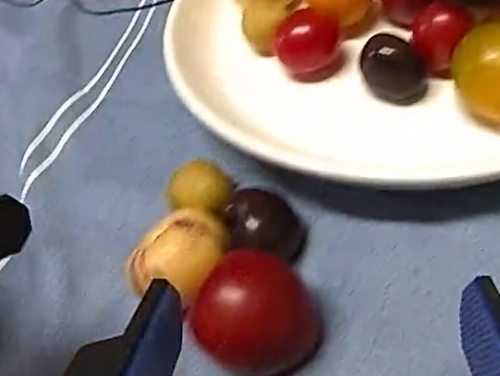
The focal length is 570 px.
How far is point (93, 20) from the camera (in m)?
0.369
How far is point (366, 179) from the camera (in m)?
0.191
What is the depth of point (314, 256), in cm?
21.1
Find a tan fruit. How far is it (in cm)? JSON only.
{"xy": [178, 248], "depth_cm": 19.2}
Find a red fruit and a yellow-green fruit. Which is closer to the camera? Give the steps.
Red fruit: pixel (254, 313), depth ≈ 16.6 cm
Yellow-green fruit: pixel (199, 185), depth ≈ 22.3 cm
Comparison: 16.6 < 22.3
Closer: red fruit
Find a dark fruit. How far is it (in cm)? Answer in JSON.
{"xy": [266, 220], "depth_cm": 20.5}
